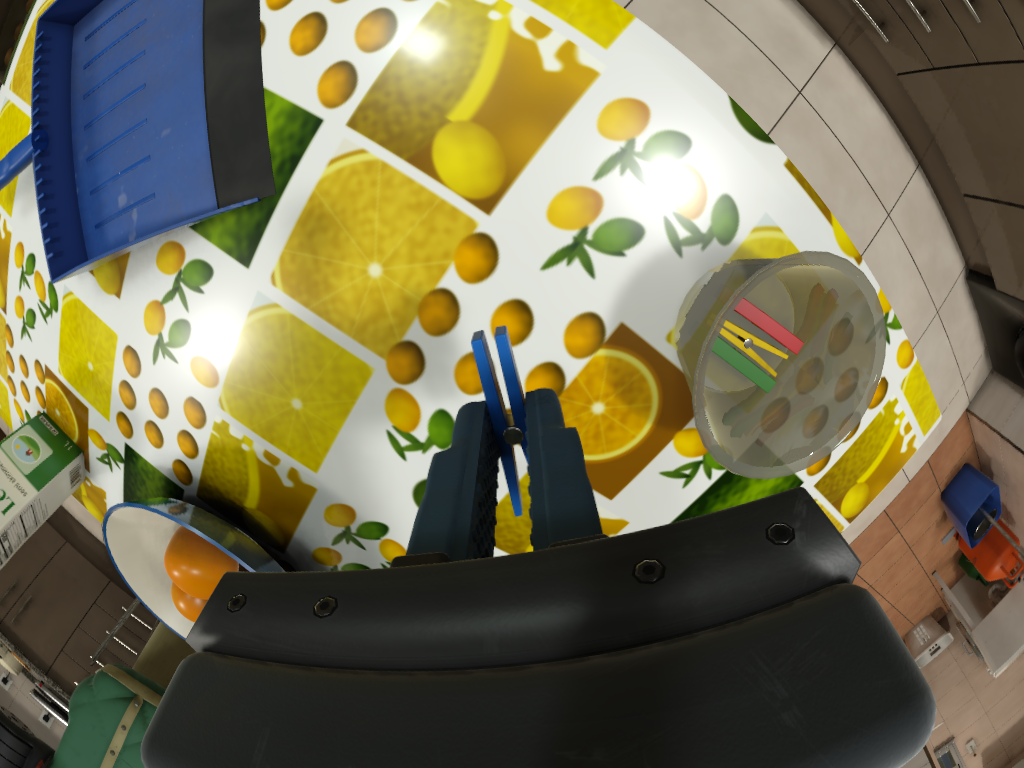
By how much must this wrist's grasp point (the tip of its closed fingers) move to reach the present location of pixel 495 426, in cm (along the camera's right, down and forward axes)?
(-0.5, 0.2, -0.7)

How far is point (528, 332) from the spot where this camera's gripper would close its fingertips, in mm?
123

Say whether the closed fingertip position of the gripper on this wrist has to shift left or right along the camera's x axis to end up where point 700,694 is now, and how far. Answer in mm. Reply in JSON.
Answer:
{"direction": "right", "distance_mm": 20}

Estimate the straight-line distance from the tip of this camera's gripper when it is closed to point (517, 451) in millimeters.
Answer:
155

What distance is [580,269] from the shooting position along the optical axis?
0.819 feet

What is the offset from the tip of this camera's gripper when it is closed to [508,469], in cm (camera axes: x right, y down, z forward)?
(-0.1, 1.8, 0.0)

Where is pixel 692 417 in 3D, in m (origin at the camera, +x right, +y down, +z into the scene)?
(0.129, 0.024, 0.291)

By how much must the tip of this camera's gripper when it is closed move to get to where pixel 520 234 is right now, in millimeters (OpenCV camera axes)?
(5, -99, 89)

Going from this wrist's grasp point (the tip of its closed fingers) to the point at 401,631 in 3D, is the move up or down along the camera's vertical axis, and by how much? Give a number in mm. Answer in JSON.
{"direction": "down", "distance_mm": 23}

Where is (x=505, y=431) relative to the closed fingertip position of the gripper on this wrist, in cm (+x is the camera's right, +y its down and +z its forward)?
(-0.2, 0.3, -0.7)

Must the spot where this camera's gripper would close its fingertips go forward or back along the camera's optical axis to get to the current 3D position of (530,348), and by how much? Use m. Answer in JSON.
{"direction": "forward", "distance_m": 0.119}

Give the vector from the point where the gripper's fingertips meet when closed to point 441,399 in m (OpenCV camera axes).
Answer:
(-0.047, -0.002, 0.134)

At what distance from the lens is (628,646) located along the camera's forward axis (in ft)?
0.15

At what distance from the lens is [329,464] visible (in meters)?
0.31

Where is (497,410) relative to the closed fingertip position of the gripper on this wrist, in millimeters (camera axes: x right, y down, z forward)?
(-5, -4, -10)

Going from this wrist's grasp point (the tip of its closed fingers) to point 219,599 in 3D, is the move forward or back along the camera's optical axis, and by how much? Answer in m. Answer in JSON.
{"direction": "back", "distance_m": 0.090}

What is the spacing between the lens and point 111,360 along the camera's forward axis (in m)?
0.28

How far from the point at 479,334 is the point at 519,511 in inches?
2.75
